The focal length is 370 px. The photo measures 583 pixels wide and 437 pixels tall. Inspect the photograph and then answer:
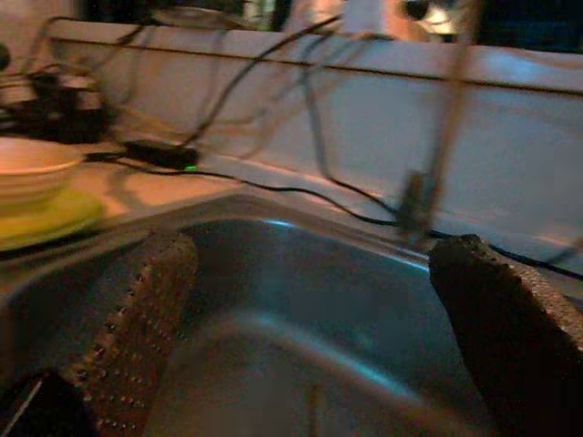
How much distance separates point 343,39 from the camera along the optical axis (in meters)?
0.468

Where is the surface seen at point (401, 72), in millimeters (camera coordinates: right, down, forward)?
(138, -180, 457)

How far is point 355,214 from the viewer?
0.525m

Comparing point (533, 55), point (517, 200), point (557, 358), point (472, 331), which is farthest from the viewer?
point (517, 200)

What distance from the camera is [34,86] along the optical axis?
709 millimetres

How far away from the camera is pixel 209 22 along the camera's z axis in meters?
0.555

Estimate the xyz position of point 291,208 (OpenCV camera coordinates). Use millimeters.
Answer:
(1, -10, 527)

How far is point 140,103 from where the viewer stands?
2.391ft

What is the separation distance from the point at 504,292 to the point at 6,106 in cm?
87.3

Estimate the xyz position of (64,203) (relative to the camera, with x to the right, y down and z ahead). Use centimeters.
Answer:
(-24.3, -1.3, 39.1)

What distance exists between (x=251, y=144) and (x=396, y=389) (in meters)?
0.419

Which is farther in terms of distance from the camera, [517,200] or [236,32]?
[236,32]

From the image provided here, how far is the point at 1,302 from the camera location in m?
0.268

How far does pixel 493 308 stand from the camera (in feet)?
0.248

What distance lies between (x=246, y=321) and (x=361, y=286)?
6.70 inches

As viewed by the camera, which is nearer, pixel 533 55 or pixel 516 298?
pixel 516 298

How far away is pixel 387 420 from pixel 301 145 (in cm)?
38.5

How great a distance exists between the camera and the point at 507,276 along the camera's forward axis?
2.87 inches

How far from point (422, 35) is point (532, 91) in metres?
0.158

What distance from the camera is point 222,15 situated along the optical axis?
1.833ft

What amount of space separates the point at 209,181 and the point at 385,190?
0.920 feet

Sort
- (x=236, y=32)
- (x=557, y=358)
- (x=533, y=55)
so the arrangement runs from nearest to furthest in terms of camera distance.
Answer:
(x=557, y=358) → (x=533, y=55) → (x=236, y=32)

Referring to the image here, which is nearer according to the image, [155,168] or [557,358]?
[557,358]
